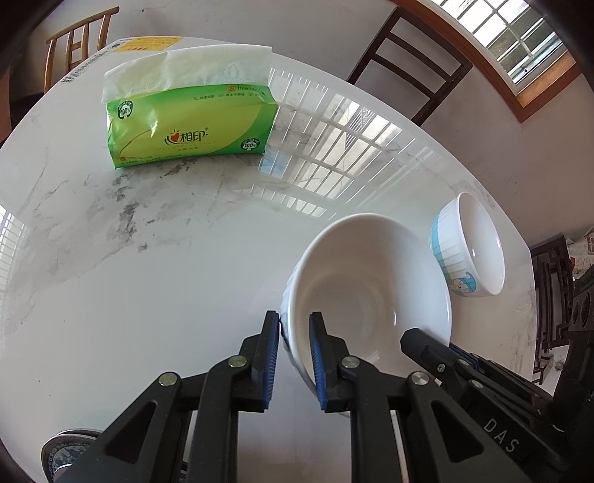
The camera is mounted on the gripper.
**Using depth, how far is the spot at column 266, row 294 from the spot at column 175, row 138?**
Around 12.9 centimeters, point to point.

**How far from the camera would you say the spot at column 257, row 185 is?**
The camera is 17.8 centimeters from the spot at column 257, row 185.

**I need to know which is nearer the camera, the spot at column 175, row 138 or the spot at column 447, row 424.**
The closer one is the spot at column 447, row 424.

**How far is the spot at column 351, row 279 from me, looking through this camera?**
It's about 15.9 centimeters away.

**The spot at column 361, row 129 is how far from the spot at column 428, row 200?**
It's about 12.8 centimeters.

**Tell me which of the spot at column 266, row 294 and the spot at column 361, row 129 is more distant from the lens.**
That would be the spot at column 361, row 129.

